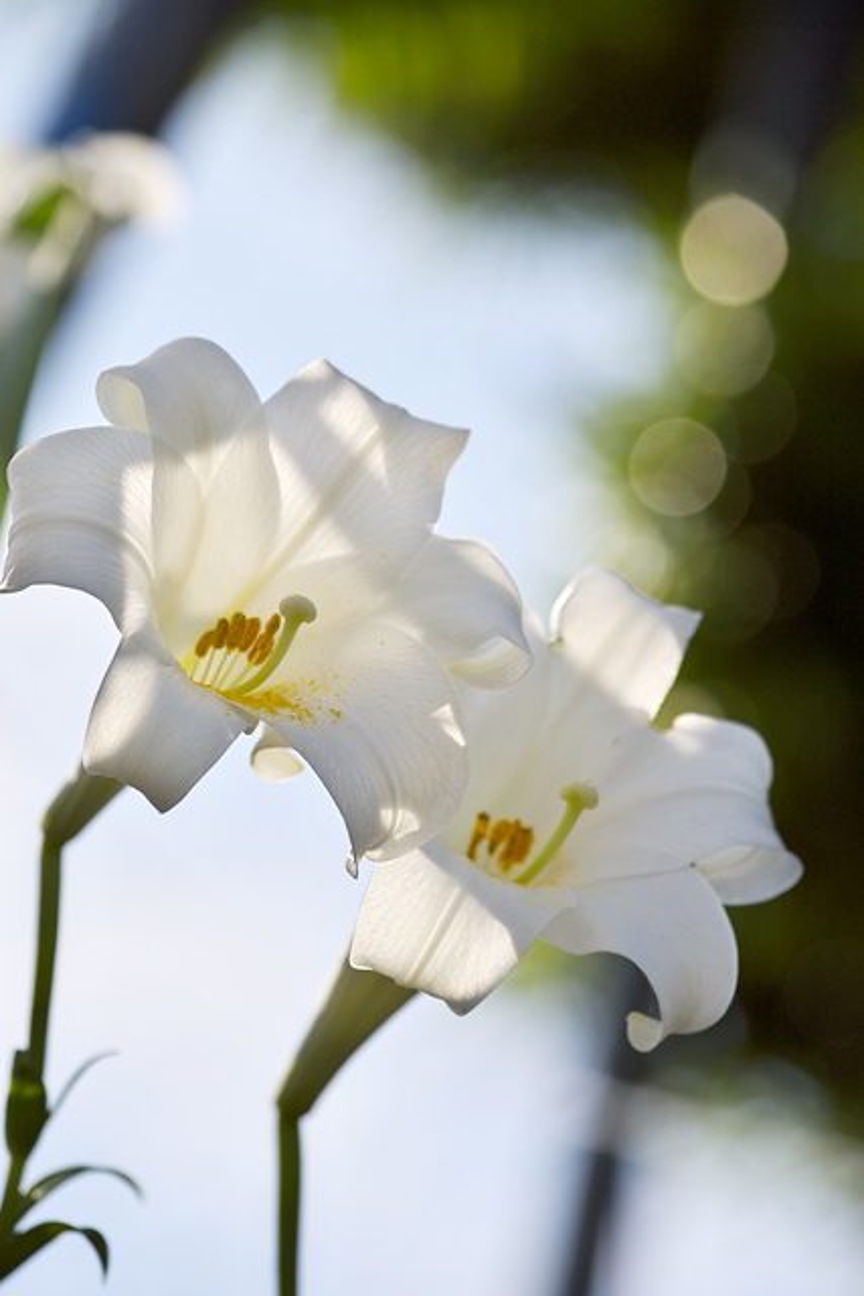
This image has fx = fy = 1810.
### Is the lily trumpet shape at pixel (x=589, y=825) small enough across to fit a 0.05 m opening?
nope

